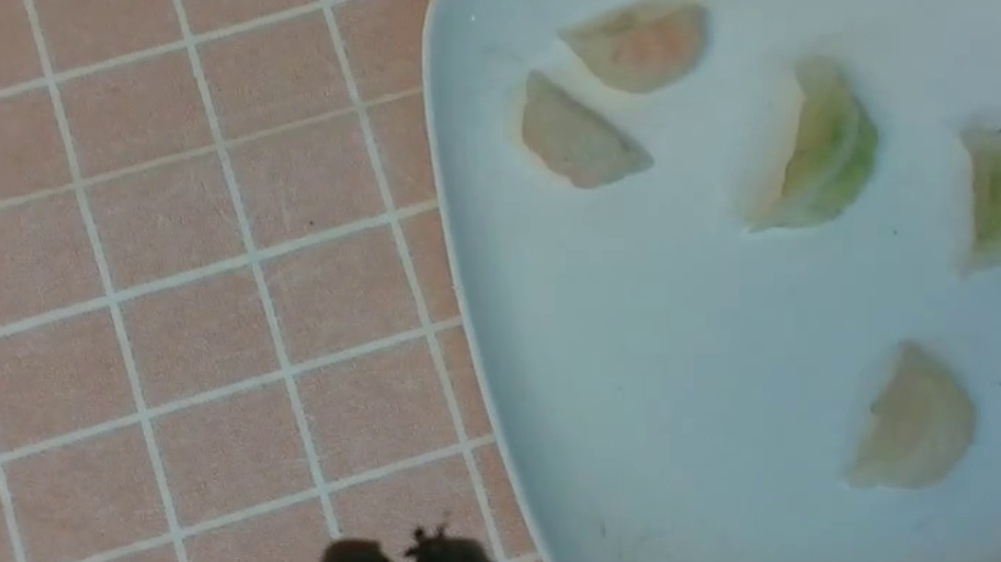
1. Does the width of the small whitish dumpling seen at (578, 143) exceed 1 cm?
Yes.
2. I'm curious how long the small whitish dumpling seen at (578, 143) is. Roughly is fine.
4 cm.
